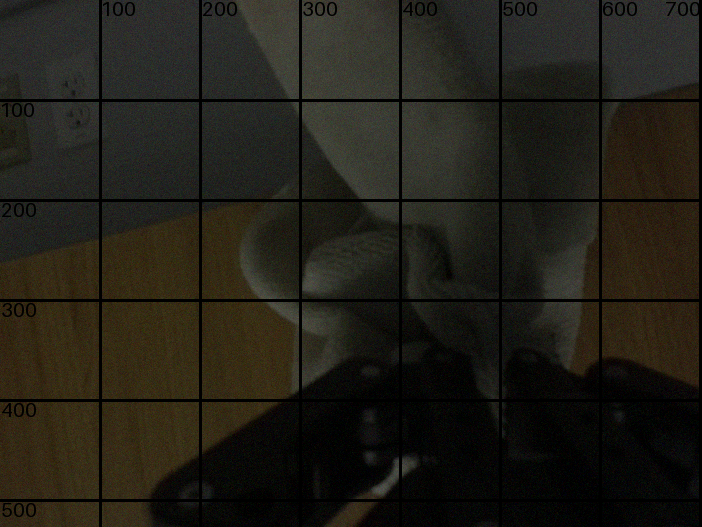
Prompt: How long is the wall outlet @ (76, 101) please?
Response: Approximately 0.118 m

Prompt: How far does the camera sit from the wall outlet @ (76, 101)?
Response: Approximately 0.679 m

